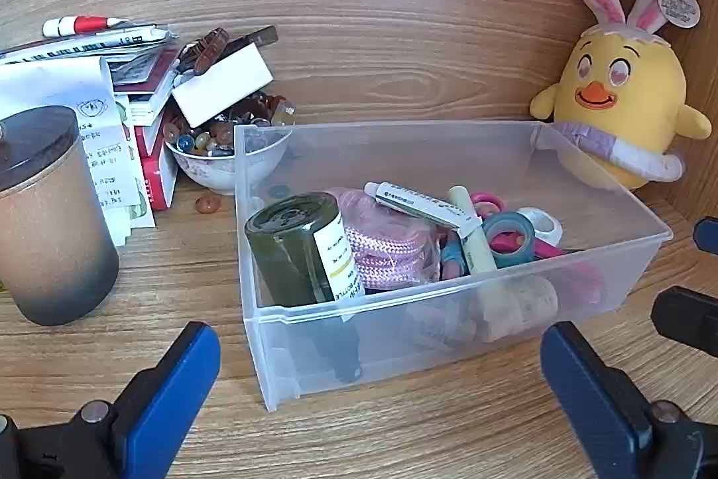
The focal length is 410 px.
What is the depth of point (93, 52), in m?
0.18
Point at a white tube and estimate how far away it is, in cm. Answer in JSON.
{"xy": [421, 202], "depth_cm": 25.3}
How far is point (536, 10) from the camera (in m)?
0.38
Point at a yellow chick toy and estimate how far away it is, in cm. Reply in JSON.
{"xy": [620, 103], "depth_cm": 32.4}
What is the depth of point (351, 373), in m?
0.18
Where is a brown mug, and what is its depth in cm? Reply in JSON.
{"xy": [37, 222], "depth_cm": 15.5}
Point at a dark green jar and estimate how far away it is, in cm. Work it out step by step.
Location: (292, 249)
Edges: (257, 266), (347, 238)
Apparent size = √((347 - 257)² + (266 - 238)²) = 94 px
Actual size ≈ 3.8 cm
Distance from the camera = focal length × actual size / apparent size = 410 × 3.8 / 94 = 16.6 cm
